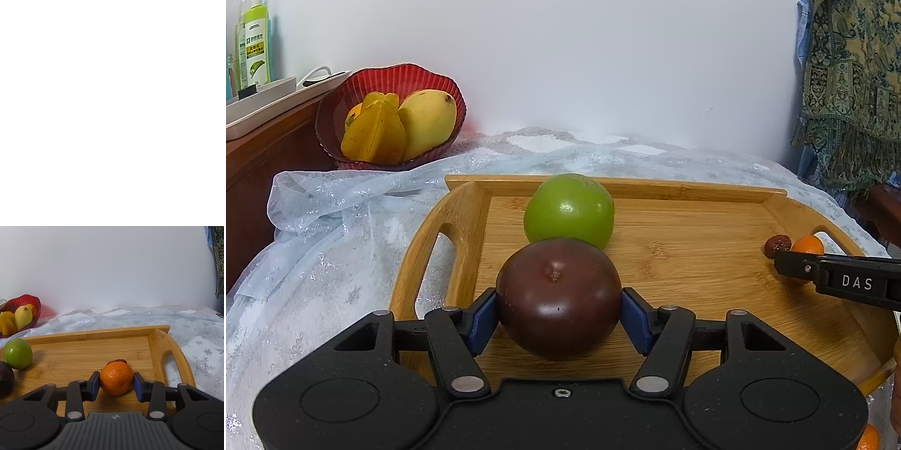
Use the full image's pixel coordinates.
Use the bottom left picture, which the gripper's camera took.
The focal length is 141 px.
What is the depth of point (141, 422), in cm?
5.2
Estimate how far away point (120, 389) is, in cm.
12.8
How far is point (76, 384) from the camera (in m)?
0.09
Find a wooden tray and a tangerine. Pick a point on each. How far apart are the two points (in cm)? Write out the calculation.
Wooden tray: pixel (157, 350), depth ≈ 20.5 cm
Tangerine: pixel (116, 378), depth ≈ 12.5 cm
Gap across the image ≈ 6.4 cm
Depth gap = 20.5 - 12.5 = 8.0 cm
Distance = √(gap across the image² + depth gap²) = √(6.4² + 8.0²) = 10.2 cm
